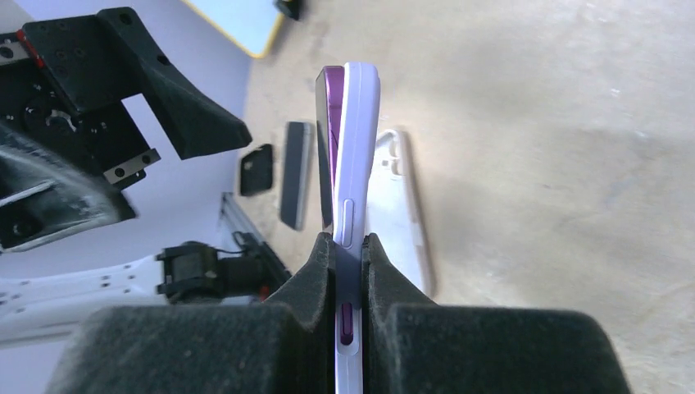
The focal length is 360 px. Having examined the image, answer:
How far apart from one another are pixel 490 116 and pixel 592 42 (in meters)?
0.071

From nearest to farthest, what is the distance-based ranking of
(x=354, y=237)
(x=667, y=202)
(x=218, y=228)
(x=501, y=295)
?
(x=354, y=237), (x=667, y=202), (x=501, y=295), (x=218, y=228)

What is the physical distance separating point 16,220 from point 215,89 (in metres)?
0.593

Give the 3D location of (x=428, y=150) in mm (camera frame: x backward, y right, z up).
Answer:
(-295, 61, 43)

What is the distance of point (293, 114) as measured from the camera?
51.8 cm

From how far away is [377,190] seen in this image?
34.4cm

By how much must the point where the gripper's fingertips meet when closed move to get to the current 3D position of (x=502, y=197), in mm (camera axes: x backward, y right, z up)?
(-88, 101, 19)

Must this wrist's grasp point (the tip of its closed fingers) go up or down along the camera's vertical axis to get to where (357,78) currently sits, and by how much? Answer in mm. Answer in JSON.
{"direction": "up", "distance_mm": 57}

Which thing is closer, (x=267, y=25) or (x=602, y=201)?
(x=602, y=201)

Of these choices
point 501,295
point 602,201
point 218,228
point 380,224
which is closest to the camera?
point 602,201

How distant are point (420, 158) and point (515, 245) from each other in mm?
110

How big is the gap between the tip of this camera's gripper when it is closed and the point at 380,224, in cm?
19.0

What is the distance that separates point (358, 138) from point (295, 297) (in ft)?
0.199

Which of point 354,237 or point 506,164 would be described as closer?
point 354,237

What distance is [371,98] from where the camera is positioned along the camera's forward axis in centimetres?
12.0

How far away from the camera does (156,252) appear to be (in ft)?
2.514

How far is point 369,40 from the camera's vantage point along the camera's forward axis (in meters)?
0.369

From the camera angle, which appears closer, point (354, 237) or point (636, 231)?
point (354, 237)

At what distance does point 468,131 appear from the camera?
0.859 ft

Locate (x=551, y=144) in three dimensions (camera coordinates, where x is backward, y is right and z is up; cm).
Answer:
(-21.1, 11.8, 3.5)

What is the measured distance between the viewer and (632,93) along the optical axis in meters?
0.178

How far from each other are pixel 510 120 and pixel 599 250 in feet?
0.316

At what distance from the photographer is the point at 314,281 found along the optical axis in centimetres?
9.2

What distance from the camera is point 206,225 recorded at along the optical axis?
808 millimetres

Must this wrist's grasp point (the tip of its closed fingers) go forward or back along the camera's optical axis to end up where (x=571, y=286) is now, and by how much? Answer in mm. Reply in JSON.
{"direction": "forward", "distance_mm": 50}

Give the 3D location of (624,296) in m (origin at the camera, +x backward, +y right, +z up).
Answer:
(-0.179, 0.137, -0.048)

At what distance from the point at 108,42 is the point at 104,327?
25.3cm
